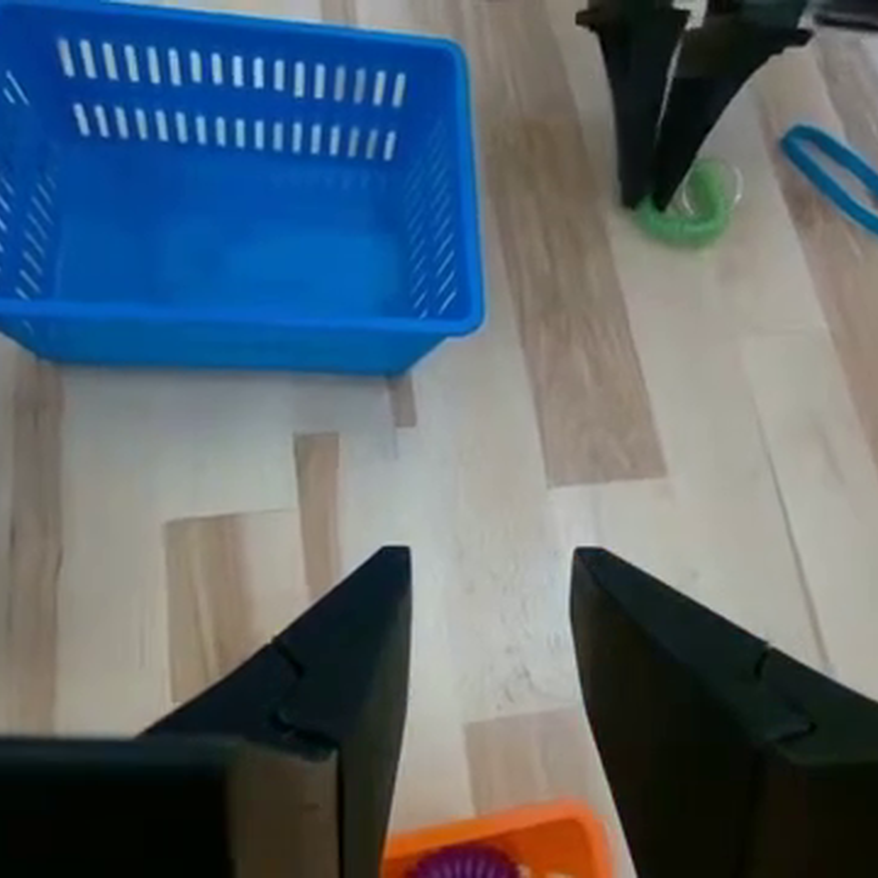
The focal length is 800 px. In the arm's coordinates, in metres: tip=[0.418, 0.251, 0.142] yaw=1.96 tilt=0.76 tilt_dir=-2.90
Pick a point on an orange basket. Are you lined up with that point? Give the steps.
Orange basket: pixel (549, 837)
Going straight down, the gripper lands at: (386, 682)
Error right in the picture ~ 0.038 m
Error up in the picture ~ -0.042 m
Picture right, in the arm's axes = (cos(yaw), sin(yaw)) = (cos(1.96), sin(1.96)) = (-0.379, 0.925)
Picture up, in the arm's axes = (-sin(yaw), cos(yaw)) = (-0.925, -0.379)
Move = error right * picture right + error up * picture up = 0.038 * (-0.379, 0.925) + (-0.042) * (-0.925, -0.379) = (0.024, 0.051) m
Goal = tip + move = (0.418, 0.251) + (0.024, 0.051) = (0.442, 0.302) m
Length of the move = sqrt(0.024**2 + 0.051**2) = 0.056 m
Lined up (within 0.02 m)? 0.056 >= 0.02, so no
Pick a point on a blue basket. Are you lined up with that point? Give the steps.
Blue basket: pixel (208, 206)
Going straight down, the gripper lands at: (386, 682)
Error right in the picture ~ -0.072 m
Error up in the picture ~ 0.170 m
Picture right, in the arm's axes = (cos(yaw), sin(yaw)) = (cos(1.96), sin(1.96)) = (-0.379, 0.925)
Picture up, in the arm's axes = (-sin(yaw), cos(yaw)) = (-0.925, -0.379)
Move = error right * picture right + error up * picture up = -0.072 * (-0.379, 0.925) + 0.170 * (-0.925, -0.379) = (-0.130, -0.131) m
Goal = tip + move = (0.418, 0.251) + (-0.130, -0.131) = (0.288, 0.120) m
Length of the move = sqrt((-0.130)**2 + (-0.131)**2) = 0.185 m
Lined up (within 0.02 m)? 0.185 >= 0.02, so no
